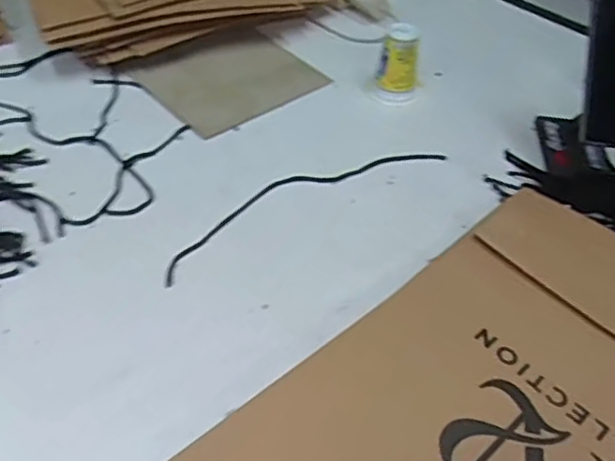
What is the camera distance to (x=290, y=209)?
0.673m

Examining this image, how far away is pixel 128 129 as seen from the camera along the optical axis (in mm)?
753

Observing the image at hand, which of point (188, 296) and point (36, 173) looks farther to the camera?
point (36, 173)

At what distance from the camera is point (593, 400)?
522mm

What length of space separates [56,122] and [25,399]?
0.360 meters

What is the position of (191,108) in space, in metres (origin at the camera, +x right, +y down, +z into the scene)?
(-0.143, -0.151, 0.795)

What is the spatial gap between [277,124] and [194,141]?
0.103 meters

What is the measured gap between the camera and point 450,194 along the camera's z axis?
723 mm

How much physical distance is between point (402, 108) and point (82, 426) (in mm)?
531

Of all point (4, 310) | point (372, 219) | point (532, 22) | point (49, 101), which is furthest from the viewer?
point (532, 22)

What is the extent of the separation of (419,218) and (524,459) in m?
0.283

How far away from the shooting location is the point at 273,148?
0.753 meters

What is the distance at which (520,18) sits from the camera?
3.418ft

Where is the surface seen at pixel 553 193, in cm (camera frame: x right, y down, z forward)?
(27.3, -4.1, 71.6)

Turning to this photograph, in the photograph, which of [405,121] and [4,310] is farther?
[405,121]

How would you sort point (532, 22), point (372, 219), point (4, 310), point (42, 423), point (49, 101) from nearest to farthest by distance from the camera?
point (42, 423)
point (4, 310)
point (372, 219)
point (49, 101)
point (532, 22)

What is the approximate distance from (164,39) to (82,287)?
15.70 inches

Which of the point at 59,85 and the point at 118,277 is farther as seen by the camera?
the point at 59,85

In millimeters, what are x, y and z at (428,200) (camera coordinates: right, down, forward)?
(134, -34, 711)

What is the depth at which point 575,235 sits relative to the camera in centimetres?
66.0

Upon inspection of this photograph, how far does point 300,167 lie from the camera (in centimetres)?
73.6

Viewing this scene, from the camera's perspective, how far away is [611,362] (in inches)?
21.45

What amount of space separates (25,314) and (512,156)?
55.1 cm
